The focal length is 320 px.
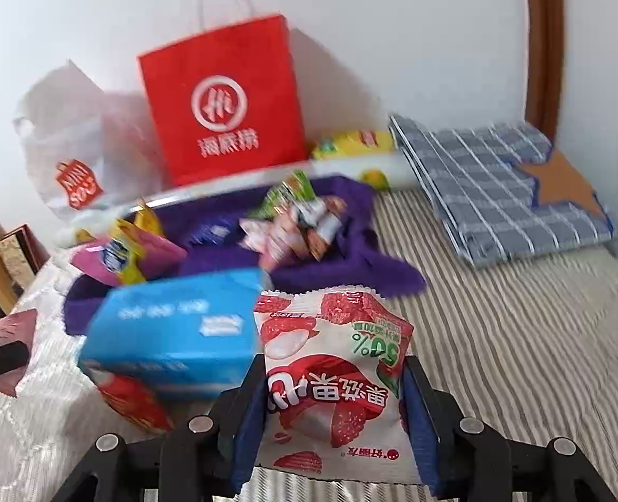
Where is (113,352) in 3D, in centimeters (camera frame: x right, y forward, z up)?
(-14.1, 19.3, -6.8)

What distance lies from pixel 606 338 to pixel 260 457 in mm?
297

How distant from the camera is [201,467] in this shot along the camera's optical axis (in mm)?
60

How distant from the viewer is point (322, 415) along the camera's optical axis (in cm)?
9.4

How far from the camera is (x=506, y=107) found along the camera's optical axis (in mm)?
512

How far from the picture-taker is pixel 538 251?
0.275 metres

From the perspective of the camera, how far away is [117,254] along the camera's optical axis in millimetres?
305

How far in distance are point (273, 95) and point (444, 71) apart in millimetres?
315

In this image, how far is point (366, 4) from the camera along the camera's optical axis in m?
0.423

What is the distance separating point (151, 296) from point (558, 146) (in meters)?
0.700

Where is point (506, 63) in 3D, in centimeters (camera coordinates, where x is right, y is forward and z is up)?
(36.1, 45.9, 37.2)

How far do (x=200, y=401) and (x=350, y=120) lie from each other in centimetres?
51.3

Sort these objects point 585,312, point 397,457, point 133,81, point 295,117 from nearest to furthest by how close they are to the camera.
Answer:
point 397,457 → point 585,312 → point 295,117 → point 133,81

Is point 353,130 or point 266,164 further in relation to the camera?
point 353,130

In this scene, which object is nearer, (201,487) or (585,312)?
(201,487)

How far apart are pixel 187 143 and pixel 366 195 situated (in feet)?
0.960

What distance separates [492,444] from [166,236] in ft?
1.483

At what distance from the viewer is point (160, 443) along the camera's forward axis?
0.233ft

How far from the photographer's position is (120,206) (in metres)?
0.473

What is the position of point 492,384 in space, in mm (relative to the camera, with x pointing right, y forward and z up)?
(129, 189, -93)

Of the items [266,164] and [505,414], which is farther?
[266,164]

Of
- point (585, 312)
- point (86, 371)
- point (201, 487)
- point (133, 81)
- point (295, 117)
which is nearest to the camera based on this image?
point (201, 487)

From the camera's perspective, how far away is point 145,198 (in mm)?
470
